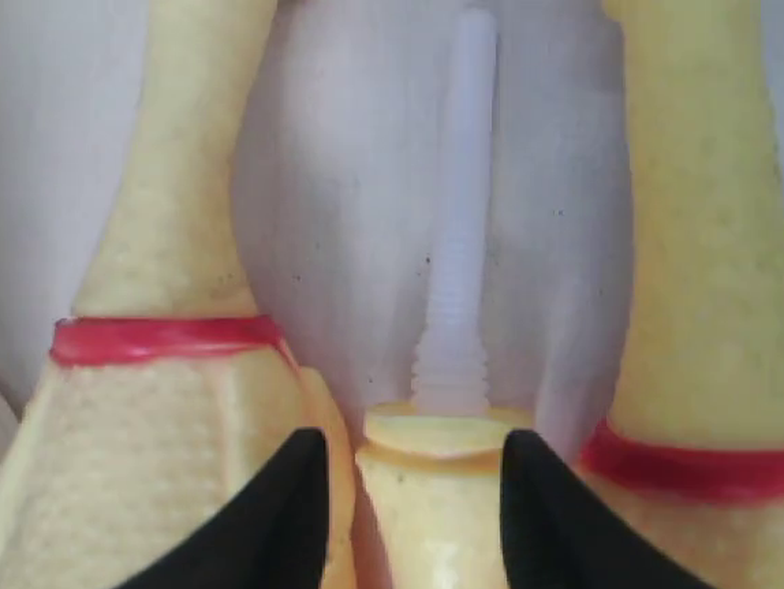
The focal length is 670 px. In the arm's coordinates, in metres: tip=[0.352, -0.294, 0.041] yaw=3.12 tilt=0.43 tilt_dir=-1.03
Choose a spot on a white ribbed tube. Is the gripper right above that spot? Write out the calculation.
White ribbed tube: at (448, 383)
Going straight down, the gripper lands at: (438, 454)
Error right in the picture ≈ -0.004 m
Error up in the picture ≈ 0.011 m
Picture right, in the arm's axes = (cos(yaw), sin(yaw)) = (cos(3.12), sin(3.12)) = (-1.000, 0.022)
Picture up, in the arm's axes = (-sin(yaw), cos(yaw)) = (-0.022, -1.000)
Move = error right × picture right + error up × picture up = -0.004 × (-1.000, 0.022) + 0.011 × (-0.022, -1.000) = (0.004, -0.011) m
Goal = tip + move = (0.352, -0.294) + (0.004, -0.011) = (0.356, -0.305) m
Length of the move = √(0.004² + (-0.011)²) = 0.012 m
Lined up (within 0.02 m)? 0.012 < 0.02, so yes
